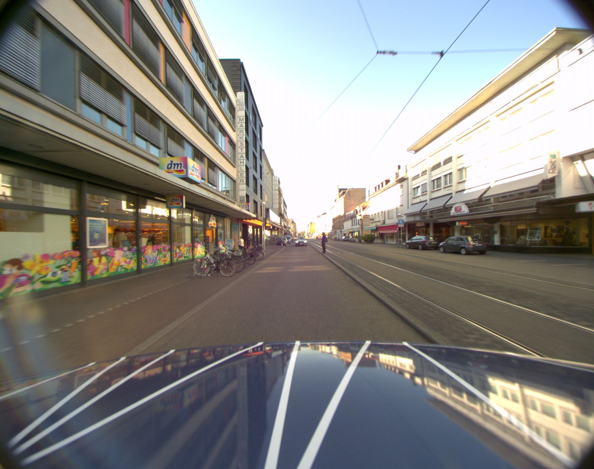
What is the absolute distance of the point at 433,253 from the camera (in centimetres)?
1922

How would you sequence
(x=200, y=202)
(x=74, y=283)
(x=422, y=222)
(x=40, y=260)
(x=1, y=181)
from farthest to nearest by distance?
(x=422, y=222), (x=200, y=202), (x=74, y=283), (x=40, y=260), (x=1, y=181)

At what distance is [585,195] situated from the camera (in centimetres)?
1327

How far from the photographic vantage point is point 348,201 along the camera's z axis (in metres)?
79.3

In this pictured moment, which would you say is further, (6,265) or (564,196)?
(564,196)

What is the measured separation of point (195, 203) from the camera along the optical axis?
1103 centimetres

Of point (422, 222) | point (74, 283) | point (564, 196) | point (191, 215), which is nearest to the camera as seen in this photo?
point (74, 283)

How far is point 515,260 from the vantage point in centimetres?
1317

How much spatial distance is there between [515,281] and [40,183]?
1401 cm

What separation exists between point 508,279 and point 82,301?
1339 cm

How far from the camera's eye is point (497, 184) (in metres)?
17.5

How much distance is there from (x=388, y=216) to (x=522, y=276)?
32.9 meters

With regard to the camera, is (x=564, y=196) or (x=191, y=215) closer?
(x=191, y=215)

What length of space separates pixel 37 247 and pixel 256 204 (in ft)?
85.2

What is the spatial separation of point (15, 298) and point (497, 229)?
1064 inches

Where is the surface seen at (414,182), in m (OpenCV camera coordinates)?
(17.23, -7.98, 30.79)

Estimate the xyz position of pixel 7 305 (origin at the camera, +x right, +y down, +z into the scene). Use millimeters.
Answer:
(-6369, 1495, 4575)

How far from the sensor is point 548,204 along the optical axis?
43.1 feet

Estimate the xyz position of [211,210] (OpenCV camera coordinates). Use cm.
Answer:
(-590, -181, 1422)

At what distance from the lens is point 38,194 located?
5.26m

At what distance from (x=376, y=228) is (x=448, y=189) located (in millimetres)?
21215

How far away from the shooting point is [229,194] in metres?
19.0

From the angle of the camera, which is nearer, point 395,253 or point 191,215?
point 191,215
